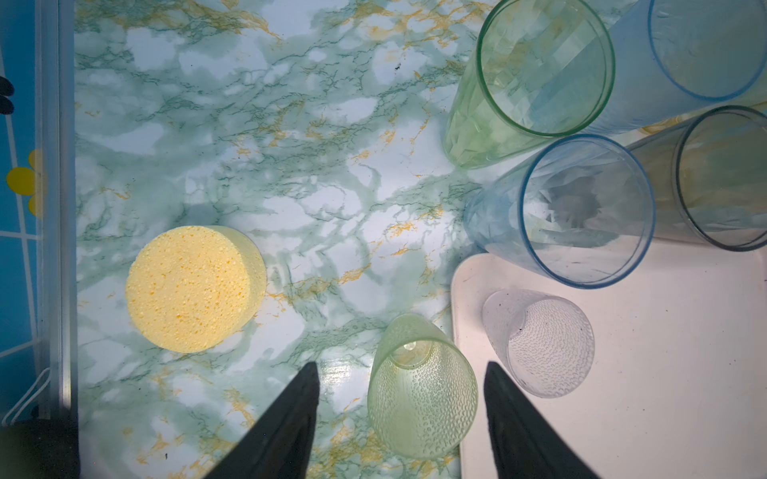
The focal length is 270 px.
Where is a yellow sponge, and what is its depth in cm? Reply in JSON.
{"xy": [195, 288], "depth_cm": 23.3}
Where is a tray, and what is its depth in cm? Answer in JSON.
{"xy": [664, 413], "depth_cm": 29.9}
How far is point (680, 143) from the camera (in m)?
0.16
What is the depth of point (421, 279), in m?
0.28
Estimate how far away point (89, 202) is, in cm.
26.1
